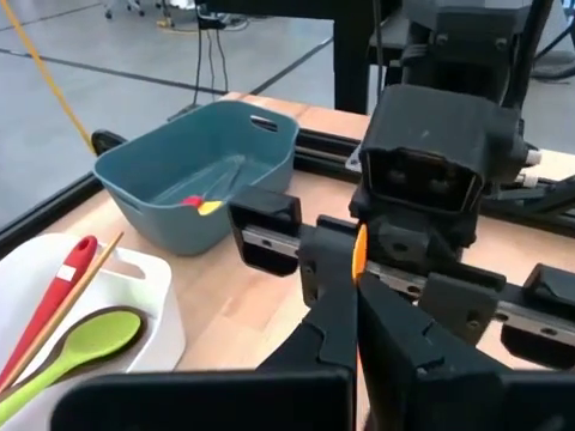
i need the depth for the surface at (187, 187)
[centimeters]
50.8 cm
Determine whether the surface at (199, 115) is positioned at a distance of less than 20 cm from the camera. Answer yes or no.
no
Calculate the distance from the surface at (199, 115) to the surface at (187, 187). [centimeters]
9.3 cm
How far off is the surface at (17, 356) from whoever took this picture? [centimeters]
27.3 cm
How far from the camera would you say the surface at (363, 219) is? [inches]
7.2 in
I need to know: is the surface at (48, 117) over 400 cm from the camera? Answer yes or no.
no
